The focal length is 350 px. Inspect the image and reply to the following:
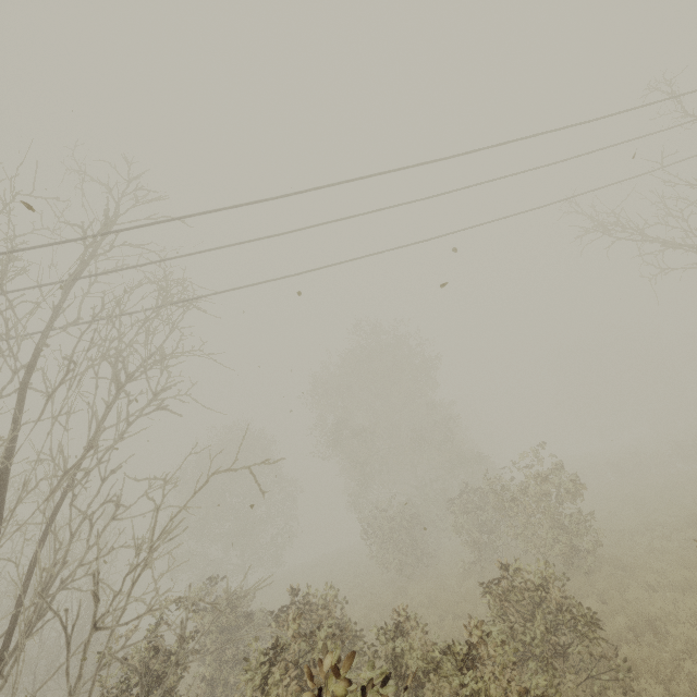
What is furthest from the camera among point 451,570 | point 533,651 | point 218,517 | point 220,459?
point 220,459

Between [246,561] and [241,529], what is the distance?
13.5 ft

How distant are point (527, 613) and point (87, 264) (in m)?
12.9

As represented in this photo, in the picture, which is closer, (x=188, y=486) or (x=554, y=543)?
(x=554, y=543)

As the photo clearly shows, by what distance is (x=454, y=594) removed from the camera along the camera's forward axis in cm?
1335

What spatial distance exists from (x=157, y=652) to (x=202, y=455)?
89.2 feet

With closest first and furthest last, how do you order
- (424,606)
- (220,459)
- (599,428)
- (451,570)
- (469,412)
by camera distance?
(424,606), (451,570), (220,459), (599,428), (469,412)

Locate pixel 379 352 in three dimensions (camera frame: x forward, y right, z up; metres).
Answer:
(29.72, 2.65, -0.33)

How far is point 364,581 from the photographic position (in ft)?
69.5

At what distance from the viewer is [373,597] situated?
51.3 feet

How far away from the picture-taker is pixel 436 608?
12.4 meters

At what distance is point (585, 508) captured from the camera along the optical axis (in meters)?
20.1

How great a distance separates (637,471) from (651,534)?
1484 cm

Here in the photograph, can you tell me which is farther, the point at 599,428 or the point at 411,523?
the point at 599,428

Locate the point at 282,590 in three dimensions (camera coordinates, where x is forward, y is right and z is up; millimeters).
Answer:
(28281, -5347, -19664)

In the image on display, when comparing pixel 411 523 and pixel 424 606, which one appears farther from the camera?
pixel 411 523

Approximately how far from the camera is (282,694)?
508 centimetres

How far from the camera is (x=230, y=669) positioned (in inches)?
408
